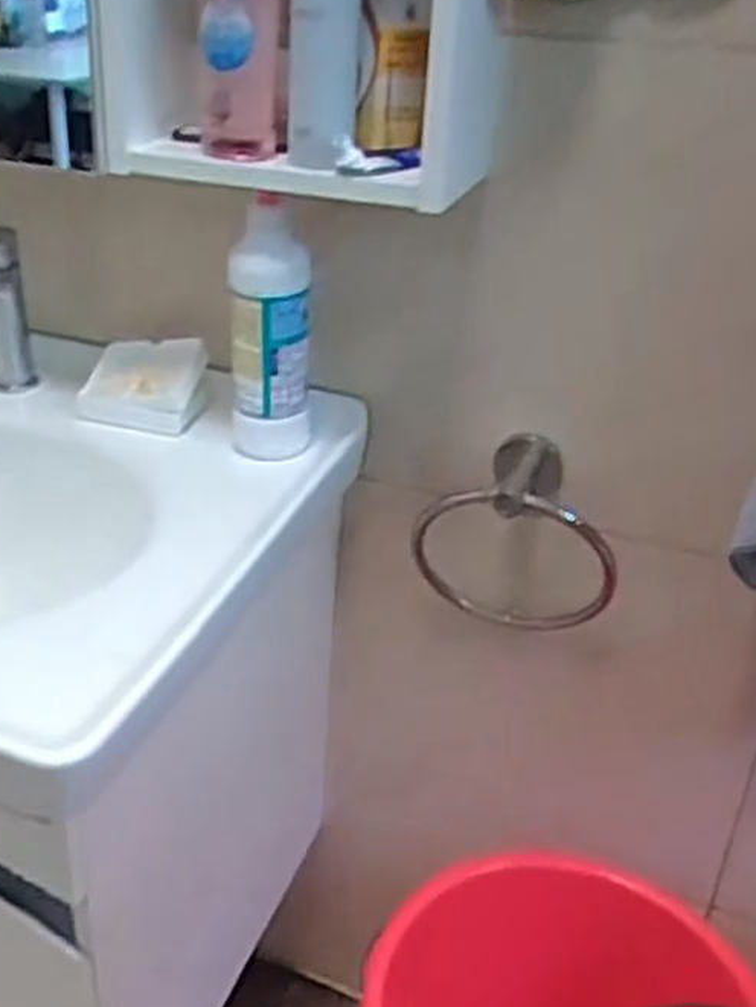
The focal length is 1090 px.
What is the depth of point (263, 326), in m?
0.915
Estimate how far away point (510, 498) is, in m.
0.967
